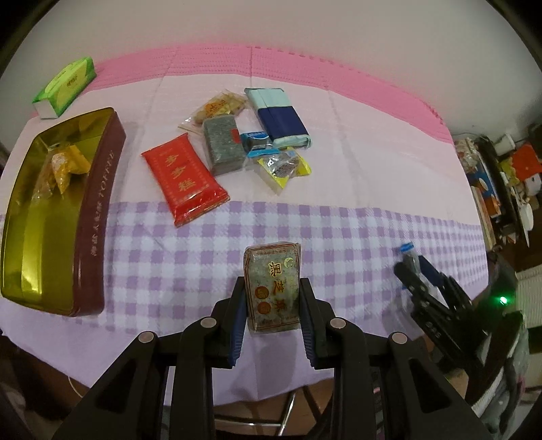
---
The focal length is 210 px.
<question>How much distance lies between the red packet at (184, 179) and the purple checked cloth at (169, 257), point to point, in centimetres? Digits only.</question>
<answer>8.0</answer>
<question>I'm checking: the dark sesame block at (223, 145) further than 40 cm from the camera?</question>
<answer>no</answer>
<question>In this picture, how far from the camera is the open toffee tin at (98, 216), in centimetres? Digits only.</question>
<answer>15.9</answer>
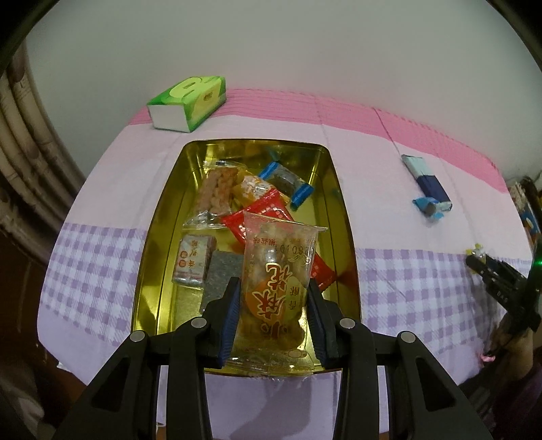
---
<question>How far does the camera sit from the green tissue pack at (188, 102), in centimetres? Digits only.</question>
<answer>26.7</answer>
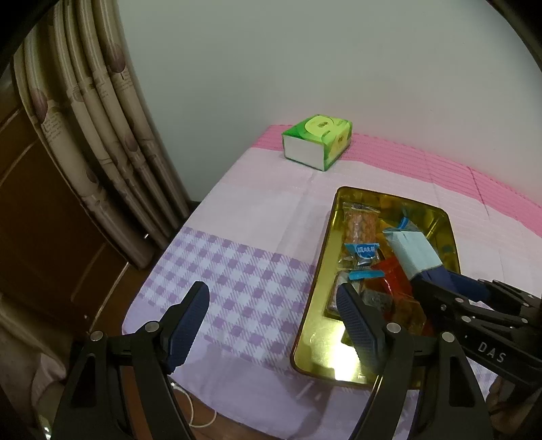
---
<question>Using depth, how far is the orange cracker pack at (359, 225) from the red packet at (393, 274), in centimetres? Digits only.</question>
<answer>8.2</answer>
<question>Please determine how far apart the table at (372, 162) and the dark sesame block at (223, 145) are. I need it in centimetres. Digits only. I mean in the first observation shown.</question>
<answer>22.1</answer>
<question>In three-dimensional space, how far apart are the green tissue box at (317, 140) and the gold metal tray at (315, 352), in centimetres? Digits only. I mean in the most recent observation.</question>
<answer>32.1</answer>
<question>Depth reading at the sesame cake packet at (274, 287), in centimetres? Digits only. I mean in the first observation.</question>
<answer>10.9</answer>
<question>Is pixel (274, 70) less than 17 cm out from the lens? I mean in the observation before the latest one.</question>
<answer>no</answer>
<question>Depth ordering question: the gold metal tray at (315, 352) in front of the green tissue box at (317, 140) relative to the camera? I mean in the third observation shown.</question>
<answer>yes</answer>
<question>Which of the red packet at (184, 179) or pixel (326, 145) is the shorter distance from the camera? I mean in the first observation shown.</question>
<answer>red packet at (184, 179)</answer>
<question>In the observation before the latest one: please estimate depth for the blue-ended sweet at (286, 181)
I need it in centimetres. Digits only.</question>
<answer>23.4</answer>
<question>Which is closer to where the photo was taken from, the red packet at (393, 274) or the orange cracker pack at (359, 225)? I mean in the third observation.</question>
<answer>red packet</answer>
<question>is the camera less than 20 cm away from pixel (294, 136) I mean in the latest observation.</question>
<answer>no</answer>
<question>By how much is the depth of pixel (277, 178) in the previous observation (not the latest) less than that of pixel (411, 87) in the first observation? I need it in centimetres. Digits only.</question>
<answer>16.2</answer>
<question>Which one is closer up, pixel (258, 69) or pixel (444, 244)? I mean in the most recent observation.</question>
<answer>pixel (444, 244)</answer>
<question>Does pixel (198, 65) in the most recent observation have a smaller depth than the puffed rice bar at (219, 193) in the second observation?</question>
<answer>no</answer>
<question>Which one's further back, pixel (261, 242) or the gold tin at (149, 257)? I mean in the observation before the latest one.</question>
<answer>gold tin at (149, 257)</answer>
